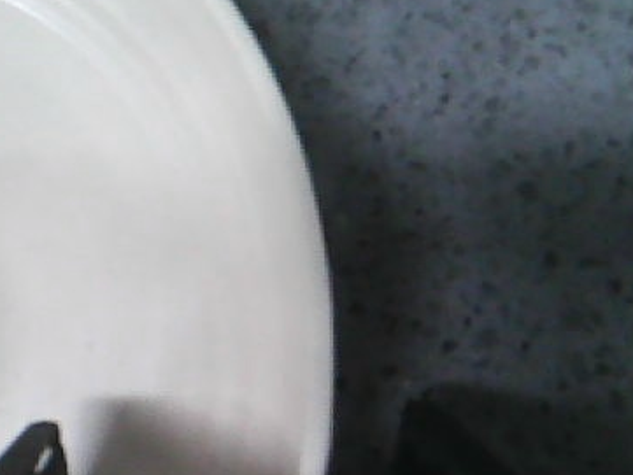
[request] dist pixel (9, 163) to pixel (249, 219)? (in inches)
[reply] Approximately 2.0 inches.
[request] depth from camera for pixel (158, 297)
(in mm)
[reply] Approximately 125 millimeters.
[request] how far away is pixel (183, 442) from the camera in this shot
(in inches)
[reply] Approximately 4.7 inches.
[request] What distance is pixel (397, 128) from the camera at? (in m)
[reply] Approximately 0.139 meters.
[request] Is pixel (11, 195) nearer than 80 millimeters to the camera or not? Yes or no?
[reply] No.
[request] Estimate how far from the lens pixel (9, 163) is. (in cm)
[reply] Approximately 14.1 centimeters.
